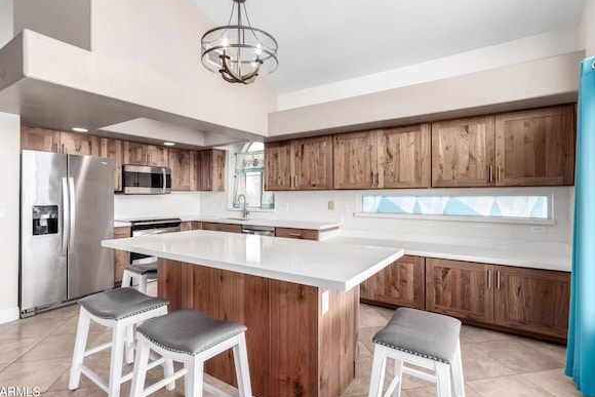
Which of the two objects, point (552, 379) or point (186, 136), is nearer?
point (552, 379)

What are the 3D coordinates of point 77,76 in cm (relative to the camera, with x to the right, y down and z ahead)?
(-165, -92, 229)

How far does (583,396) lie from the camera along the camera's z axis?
203 centimetres

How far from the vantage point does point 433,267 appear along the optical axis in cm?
312

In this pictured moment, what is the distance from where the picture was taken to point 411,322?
5.36ft

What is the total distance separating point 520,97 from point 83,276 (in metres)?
4.96

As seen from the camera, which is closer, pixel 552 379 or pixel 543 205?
pixel 552 379

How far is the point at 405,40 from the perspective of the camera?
3.19 metres

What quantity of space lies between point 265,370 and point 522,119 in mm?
3074

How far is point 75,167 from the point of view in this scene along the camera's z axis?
3630 millimetres

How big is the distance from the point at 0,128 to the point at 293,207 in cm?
346

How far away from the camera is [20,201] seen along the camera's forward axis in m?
3.23

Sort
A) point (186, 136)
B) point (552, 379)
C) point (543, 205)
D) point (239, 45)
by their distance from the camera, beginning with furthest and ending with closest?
point (186, 136)
point (543, 205)
point (552, 379)
point (239, 45)

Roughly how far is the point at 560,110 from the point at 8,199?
537 centimetres

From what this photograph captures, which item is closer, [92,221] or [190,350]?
[190,350]

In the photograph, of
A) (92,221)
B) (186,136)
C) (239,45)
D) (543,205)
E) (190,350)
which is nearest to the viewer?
(190,350)

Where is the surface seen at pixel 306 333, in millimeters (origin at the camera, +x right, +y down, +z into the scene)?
(49, 763, 1757)

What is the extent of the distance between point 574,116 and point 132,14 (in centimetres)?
396

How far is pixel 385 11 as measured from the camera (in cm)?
292

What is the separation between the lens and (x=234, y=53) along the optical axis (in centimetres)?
260

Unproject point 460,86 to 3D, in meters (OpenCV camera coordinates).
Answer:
(1.55, -1.07, 2.94)

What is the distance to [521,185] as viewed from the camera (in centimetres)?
289

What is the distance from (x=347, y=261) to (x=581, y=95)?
1887 mm
